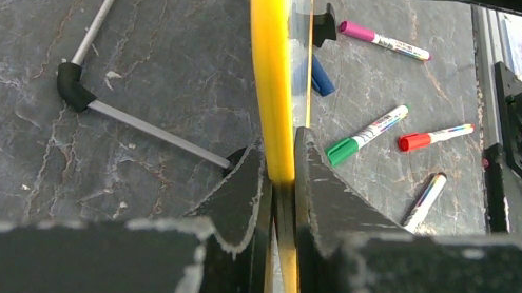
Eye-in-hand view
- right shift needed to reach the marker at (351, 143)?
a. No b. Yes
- b. Yes
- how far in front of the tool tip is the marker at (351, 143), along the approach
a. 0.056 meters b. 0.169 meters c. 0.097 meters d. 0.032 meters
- c. 0.097 meters
